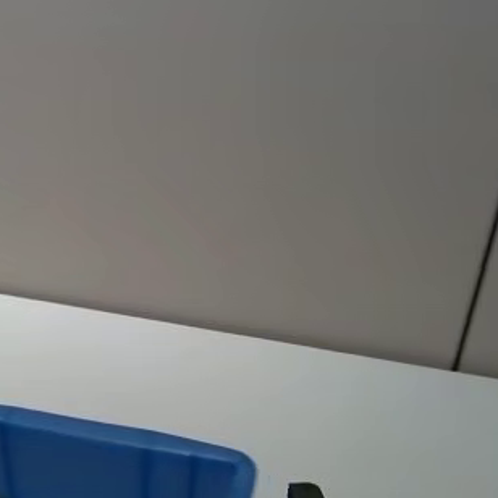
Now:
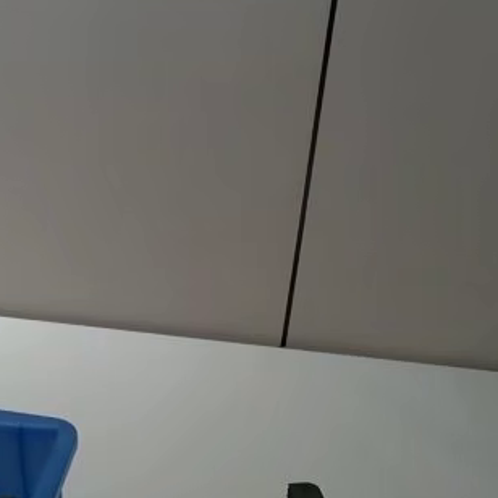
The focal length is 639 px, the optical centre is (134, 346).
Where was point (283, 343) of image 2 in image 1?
[457, 366]
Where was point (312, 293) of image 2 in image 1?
[497, 314]
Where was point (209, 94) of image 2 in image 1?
[397, 89]
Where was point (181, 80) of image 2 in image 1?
[367, 73]
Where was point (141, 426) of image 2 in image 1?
[303, 452]
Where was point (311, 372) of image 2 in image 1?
[492, 404]
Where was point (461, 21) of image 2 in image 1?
out of view
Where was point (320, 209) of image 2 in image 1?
out of view
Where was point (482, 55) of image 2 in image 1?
out of view
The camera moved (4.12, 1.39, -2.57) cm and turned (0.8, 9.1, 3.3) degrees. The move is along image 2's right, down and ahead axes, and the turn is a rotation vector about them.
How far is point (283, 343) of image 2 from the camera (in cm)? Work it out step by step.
Same point in image 1: (457, 366)
Lens distortion: small
Without the rotation = (457, 366) rotated by (-0.8, -9.1, -3.3) degrees = (339, 359)
Parallax in x = 339 - 283 = 56 px
Pixels from centre = 339 - 134 = 205 px
Depth = (focal length · move right - pixels from centre · move ahead) / parallax = (639 · 4.12 - 205 · (-2.57)) / 56 = (2632.68 - (-526.85)) / 56 = 3159.53 / 56 = 56.4 cm
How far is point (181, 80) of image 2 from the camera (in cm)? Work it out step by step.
Same point in image 1: (367, 73)
Lens distortion: small
Without the rotation = (367, 73) rotated by (-0.8, -9.1, -3.3) degrees = (242, 85)
Parallax in x = 242 - 181 = 61 px
Pixels from centre = 242 - 134 = 108 px
Depth = (focal length · move right - pixels from centre · move ahead) / parallax = (639 · 4.12 - 108 · (-2.57)) / 61 = (2632.68 - (-277.56)) / 61 = 2910.24 / 61 = 47.7 cm
